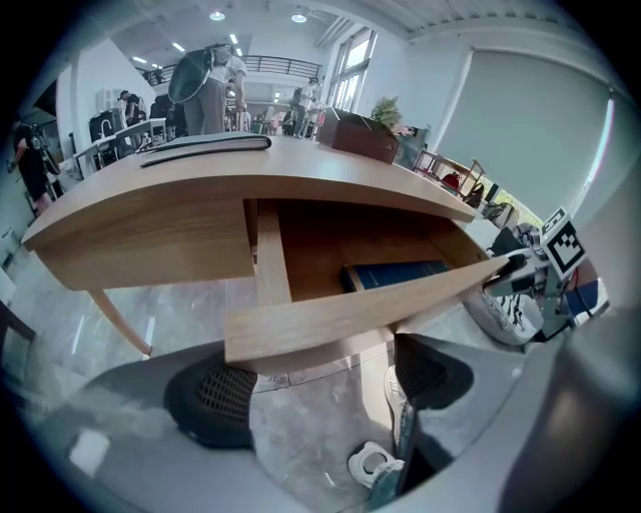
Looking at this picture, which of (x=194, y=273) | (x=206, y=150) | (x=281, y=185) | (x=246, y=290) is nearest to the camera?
(x=281, y=185)

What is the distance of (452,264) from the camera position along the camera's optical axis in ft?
0.808

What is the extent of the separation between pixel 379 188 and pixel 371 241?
0.120m

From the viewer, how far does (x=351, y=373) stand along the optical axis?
14.87 inches

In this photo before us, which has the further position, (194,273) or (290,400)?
(290,400)

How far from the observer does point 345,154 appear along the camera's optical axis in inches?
10.23

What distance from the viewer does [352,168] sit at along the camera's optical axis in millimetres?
145

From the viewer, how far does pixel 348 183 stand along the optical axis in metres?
0.097

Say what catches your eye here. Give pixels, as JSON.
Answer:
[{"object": "dark blue book", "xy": [397, 274]}]

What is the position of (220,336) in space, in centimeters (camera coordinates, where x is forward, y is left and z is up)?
(36.5, 31.2, -22.2)

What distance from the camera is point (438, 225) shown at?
0.266 meters

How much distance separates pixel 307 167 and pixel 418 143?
83.50 inches

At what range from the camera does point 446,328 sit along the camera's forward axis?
55.2cm

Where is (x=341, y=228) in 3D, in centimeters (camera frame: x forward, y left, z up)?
(21.0, -2.0, 4.5)

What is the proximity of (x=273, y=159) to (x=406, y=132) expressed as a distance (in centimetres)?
53.0

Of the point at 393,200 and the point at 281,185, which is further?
the point at 393,200

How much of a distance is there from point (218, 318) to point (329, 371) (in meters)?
0.371

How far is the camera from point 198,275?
14.4cm
